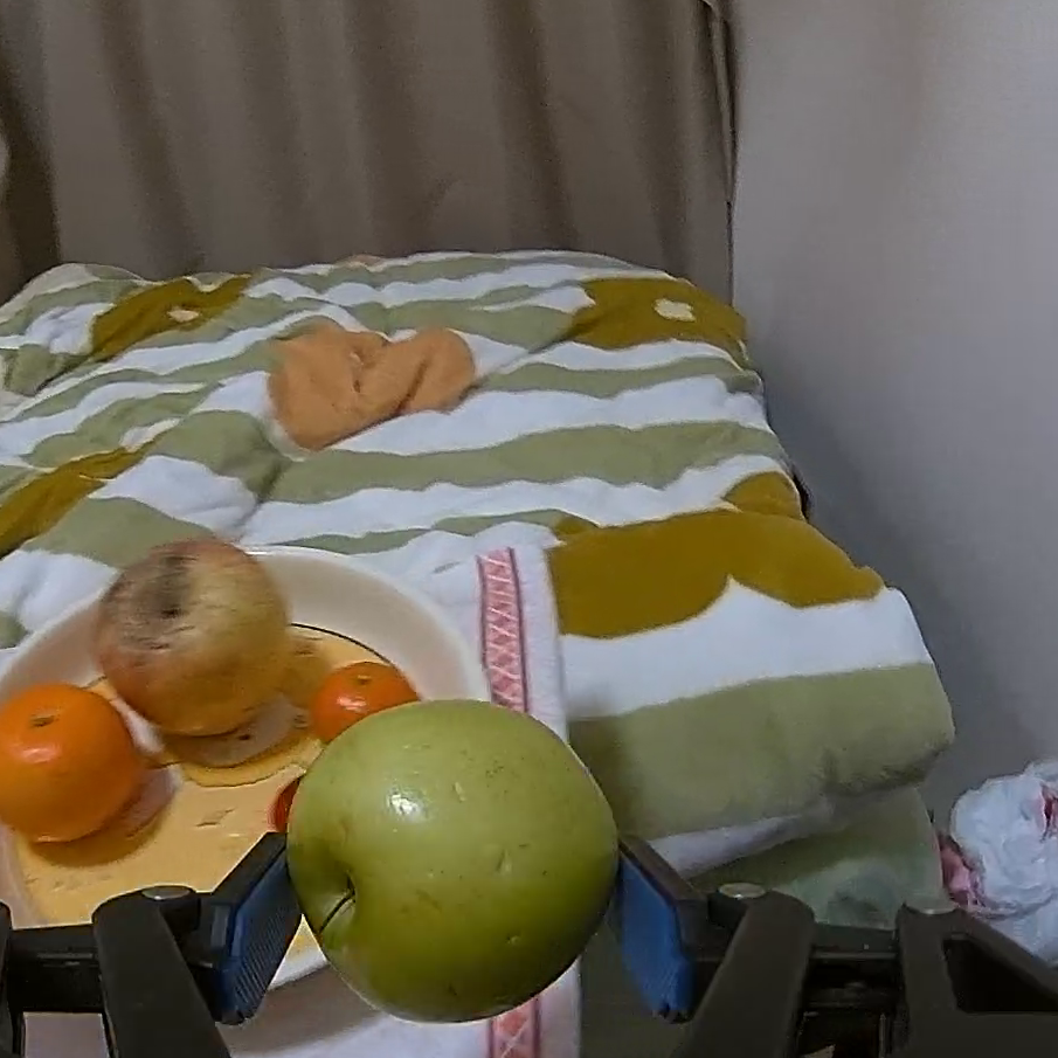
Q: Would a 3.1 inches slot accommodate the green apple @ <450, 845> widthwise? Write 1 for yes and 0 for no.
A: 1
Q: What distance is the plastic bag @ <1035, 835> from the camera at? (in inches) Just the number.
A: 21.0
Q: Camera-to-green apple @ <450, 845> range? (in inches) Just the number.
A: 4.5
